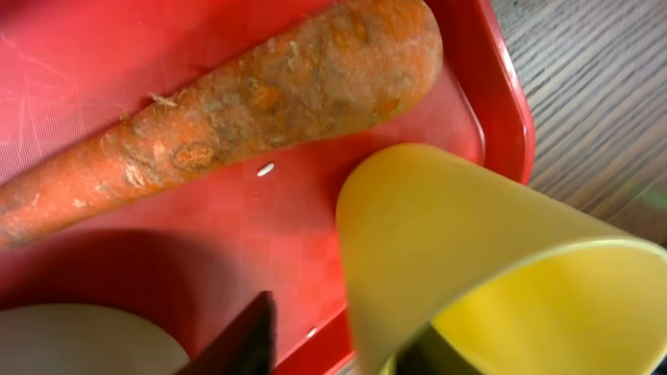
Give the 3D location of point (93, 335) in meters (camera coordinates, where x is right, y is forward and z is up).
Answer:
(-0.079, 0.110, -0.048)

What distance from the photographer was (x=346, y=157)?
0.448 ft

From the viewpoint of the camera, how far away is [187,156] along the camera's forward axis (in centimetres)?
9.4

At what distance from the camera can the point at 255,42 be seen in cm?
11.0

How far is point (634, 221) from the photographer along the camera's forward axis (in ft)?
0.720

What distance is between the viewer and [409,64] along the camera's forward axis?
89 mm

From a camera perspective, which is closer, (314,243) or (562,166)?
(314,243)

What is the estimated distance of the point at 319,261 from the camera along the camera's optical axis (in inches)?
6.05

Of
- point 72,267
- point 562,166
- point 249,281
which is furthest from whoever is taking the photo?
point 562,166

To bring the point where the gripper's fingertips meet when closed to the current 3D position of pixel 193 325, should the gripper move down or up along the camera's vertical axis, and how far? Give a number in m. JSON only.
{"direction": "down", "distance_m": 0.026}

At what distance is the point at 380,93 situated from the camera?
9.1 centimetres

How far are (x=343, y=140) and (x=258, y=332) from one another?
0.080 m

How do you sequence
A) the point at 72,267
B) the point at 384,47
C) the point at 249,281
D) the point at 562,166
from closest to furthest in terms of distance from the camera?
the point at 384,47
the point at 72,267
the point at 249,281
the point at 562,166

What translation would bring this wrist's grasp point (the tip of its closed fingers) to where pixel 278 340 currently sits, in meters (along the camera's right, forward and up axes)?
(-0.026, 0.070, -0.041)

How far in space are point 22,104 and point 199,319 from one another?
0.101 metres

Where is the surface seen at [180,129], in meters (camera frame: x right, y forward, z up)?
(-0.041, 0.091, 0.016)

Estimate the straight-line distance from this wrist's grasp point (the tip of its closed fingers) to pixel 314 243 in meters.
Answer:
0.055

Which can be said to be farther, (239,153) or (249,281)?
(249,281)

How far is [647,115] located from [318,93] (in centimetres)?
20.1

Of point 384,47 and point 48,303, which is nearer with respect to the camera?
point 384,47

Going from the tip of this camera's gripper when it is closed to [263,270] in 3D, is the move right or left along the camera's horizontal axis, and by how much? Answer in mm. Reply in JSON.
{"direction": "left", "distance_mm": 30}

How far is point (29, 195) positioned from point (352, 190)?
0.098 m

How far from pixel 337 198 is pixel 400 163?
0.033 m

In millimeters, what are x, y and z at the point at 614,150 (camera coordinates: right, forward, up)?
(157, 187, 21)

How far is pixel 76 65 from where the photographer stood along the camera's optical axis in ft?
0.322

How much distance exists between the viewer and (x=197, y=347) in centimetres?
15.2

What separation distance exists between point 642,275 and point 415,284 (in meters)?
0.065
